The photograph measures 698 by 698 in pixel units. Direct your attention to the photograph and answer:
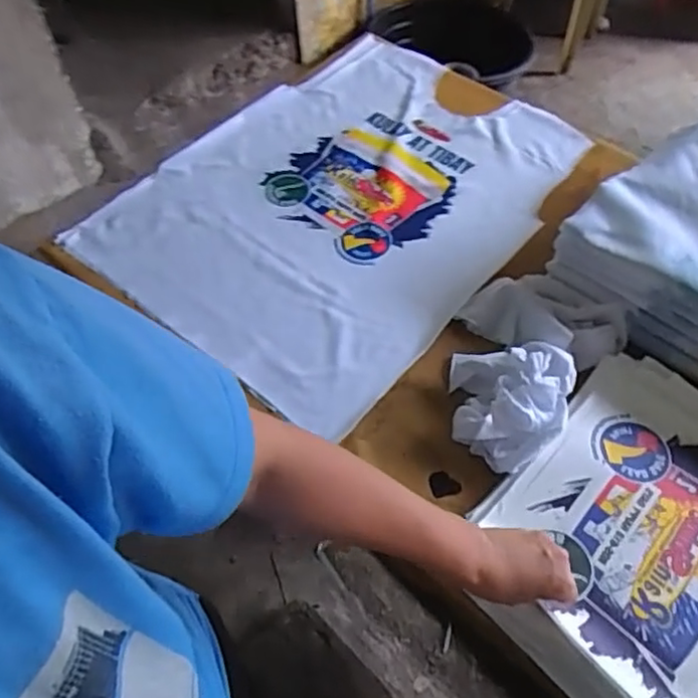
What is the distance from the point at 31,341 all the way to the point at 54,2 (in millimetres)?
2452

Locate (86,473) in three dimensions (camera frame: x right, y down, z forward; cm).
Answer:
(-8.8, 4.2, 21.5)

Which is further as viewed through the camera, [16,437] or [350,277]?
[350,277]

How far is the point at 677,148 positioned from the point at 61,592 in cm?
93.5

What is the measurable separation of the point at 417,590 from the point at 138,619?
1.196 m

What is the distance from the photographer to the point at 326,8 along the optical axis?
7.537ft

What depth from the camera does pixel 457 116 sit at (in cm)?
106.4

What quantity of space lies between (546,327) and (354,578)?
2.687 ft

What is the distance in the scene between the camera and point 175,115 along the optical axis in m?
2.177

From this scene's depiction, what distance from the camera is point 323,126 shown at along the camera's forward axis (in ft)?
3.523

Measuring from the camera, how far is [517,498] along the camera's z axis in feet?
2.250

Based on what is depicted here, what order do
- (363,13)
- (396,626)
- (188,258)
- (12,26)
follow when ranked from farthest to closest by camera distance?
(363,13), (12,26), (396,626), (188,258)

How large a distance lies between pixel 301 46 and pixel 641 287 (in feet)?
6.541

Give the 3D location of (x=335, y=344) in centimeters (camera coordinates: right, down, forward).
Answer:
(-1.7, -0.6, 82.6)

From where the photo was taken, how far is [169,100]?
2.172 m

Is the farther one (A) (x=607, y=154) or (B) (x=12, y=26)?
(B) (x=12, y=26)

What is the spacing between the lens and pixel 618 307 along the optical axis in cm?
81.4

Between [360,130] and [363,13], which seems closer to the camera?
[360,130]

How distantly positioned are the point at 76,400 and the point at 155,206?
2.692 feet

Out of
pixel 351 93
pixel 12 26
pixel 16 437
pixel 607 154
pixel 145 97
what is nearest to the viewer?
pixel 16 437

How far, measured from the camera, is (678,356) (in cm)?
79.4

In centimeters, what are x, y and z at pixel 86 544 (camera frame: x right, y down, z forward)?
(-9.0, 6.7, 22.2)

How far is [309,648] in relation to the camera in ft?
4.014
